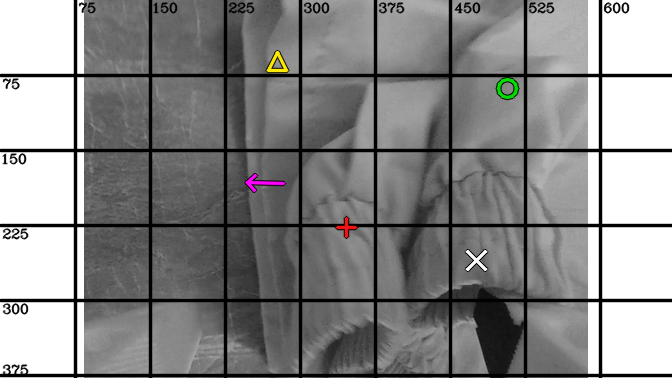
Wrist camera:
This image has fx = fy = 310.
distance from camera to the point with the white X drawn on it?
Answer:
Estimated at 8.6 centimeters.
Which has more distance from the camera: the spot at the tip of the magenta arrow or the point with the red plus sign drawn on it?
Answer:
The spot at the tip of the magenta arrow is farther.
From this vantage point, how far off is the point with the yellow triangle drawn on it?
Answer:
It's about 11.0 centimeters away.
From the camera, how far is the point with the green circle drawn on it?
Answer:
Depth: 10.0 centimeters.
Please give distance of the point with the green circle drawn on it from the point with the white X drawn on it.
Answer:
It comes to 5.7 centimeters.
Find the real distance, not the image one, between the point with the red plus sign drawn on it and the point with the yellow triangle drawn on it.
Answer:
Close to 6.4 centimeters.
